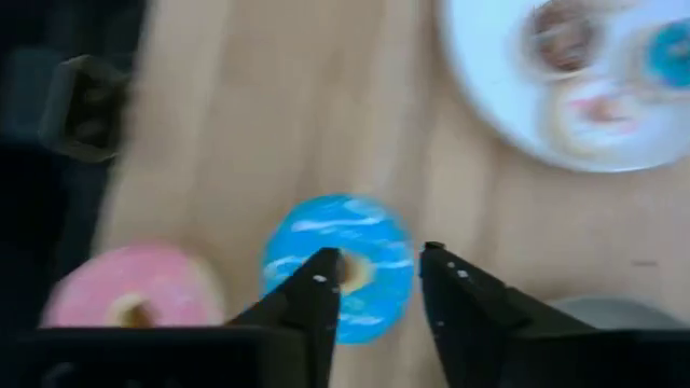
- the pink-iced donut at (135, 296) lateral offset from jaws (centimeters; count right as positive): -11
- wrist frame vert delta from the tool axis to the pink-iced donut at (135, 296) (centimeters; count up as positive): -5
- tool tip to the blue-iced donut at (377, 229) (centimeters): 7
